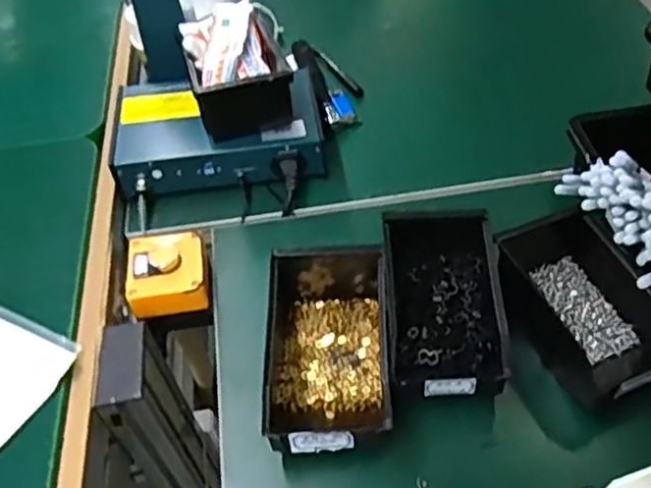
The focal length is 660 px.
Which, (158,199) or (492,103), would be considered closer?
(158,199)

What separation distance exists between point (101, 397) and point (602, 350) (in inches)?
17.87

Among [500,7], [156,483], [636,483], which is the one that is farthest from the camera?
[500,7]

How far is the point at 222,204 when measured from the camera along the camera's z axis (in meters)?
0.763

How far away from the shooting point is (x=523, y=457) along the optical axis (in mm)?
535

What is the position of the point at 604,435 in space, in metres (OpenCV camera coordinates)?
(0.236, 0.163, 0.528)

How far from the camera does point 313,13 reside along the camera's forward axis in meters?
1.393

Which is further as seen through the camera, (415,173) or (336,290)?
(415,173)

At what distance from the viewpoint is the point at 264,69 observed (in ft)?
2.500

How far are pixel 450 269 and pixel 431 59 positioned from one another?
34.05 inches

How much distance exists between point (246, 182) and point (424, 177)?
827 millimetres

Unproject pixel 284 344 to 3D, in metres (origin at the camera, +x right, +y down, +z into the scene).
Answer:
(-0.036, 0.093, 0.618)

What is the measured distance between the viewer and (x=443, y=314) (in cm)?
61.7

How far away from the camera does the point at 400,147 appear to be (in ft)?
4.937

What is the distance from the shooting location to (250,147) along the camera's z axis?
2.432 ft

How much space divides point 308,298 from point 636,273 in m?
0.308

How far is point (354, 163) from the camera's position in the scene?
153.0 centimetres

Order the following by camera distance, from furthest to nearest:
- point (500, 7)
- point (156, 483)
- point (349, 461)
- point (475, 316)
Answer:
point (500, 7) → point (156, 483) → point (475, 316) → point (349, 461)

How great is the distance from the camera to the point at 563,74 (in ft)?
4.115

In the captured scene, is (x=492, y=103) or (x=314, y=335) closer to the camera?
(x=314, y=335)

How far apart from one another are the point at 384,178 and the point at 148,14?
0.799 m

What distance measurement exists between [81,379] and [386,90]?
104.4 centimetres

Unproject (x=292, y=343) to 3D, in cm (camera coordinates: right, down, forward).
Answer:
(-2.9, 9.3, 62.0)
